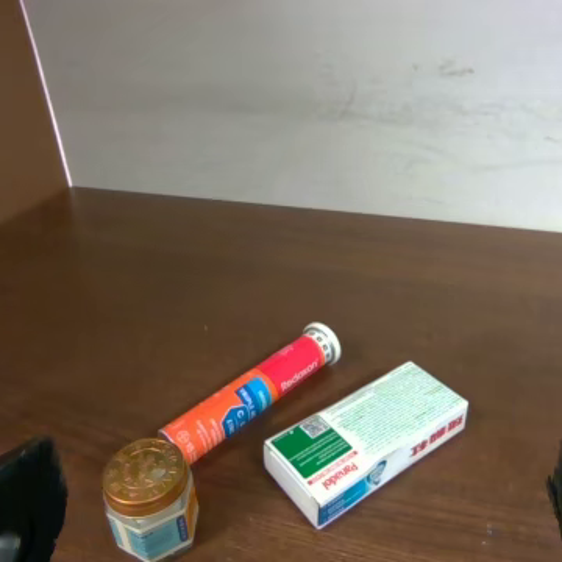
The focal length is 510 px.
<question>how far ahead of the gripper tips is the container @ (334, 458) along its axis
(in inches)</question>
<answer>Only counting the approach direction, the container @ (334, 458) is forward of the fingertip plane by 5.3 in.</answer>
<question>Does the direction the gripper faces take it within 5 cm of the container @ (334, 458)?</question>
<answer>Nope</answer>
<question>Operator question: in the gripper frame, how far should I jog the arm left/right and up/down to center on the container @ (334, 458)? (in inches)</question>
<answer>To line the gripper up with the container @ (334, 458) in its own frame, it should move 0.5 in right and 5.3 in down.</answer>
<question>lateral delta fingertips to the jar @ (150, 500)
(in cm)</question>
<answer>To line the gripper up with the jar @ (150, 500), it needs to move 7.3 cm left.</answer>
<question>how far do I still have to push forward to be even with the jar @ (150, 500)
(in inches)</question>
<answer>To be level with the jar @ (150, 500), the gripper must still advance 3.6 in.</answer>
